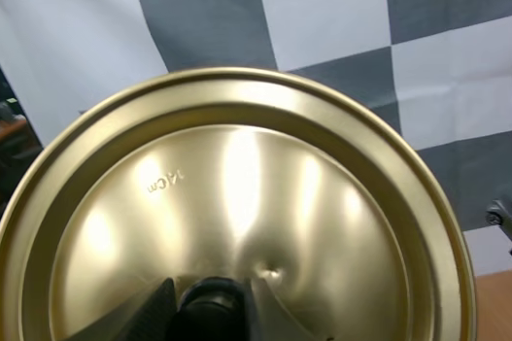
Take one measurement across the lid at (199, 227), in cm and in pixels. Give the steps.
Real span ≈ 17.7 cm
Opposite edges: (10, 202), (469, 265)
Span in pixels = √((469 - 10)² + (265 - 202)²) = 463 px
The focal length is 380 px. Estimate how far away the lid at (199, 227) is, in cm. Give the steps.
Distance from the camera = focal length · real span / span in pixels = 380 · 17.7 / 463 = 14.5 cm
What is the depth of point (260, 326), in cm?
8.4
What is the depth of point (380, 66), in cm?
45.2
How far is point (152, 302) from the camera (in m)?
0.103
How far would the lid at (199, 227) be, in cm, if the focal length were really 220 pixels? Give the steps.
Distance from the camera = focal length · real span / span in pixels = 220 · 17.7 / 463 = 8.4 cm
